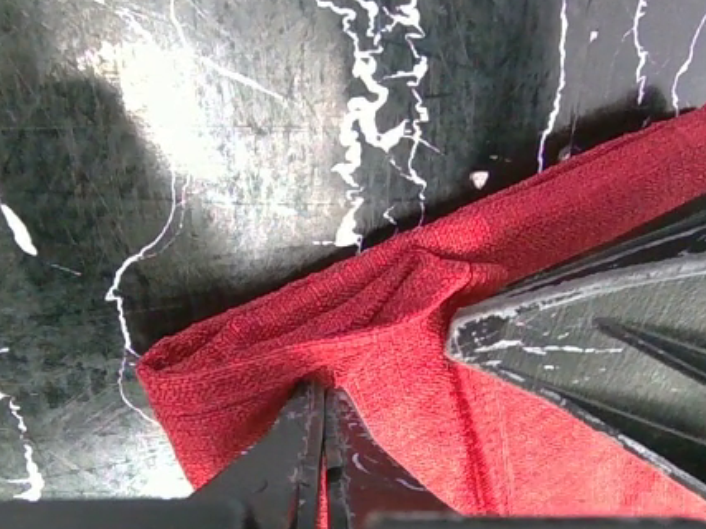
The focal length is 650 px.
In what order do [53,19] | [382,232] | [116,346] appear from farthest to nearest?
[382,232], [116,346], [53,19]

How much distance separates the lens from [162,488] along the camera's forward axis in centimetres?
14.8

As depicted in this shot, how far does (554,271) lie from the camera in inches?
5.75

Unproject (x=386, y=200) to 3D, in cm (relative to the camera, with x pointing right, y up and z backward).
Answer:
(0.7, 1.4, -14.9)

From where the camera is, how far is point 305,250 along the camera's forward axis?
0.144 metres

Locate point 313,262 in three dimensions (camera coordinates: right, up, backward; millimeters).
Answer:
(-9, 0, -146)

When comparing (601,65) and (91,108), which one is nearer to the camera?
(91,108)

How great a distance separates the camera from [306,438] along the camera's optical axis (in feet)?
0.347

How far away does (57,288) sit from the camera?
121 millimetres

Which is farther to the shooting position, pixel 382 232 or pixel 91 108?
pixel 382 232

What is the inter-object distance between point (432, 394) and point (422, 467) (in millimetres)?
25

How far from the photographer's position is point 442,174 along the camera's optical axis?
0.154 m

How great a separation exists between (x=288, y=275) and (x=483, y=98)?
0.060 metres

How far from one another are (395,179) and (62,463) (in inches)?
3.80

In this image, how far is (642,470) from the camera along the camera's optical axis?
0.781ft

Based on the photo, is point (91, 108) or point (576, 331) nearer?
point (91, 108)

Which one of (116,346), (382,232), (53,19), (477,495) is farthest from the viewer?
(477,495)

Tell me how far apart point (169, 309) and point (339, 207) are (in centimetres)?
4.3

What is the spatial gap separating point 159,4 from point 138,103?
17 millimetres

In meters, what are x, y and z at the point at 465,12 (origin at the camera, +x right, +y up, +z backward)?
(0.024, 0.053, -0.142)

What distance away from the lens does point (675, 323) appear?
12.5cm

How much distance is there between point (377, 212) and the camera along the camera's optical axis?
0.489 ft

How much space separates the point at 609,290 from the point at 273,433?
0.070 m
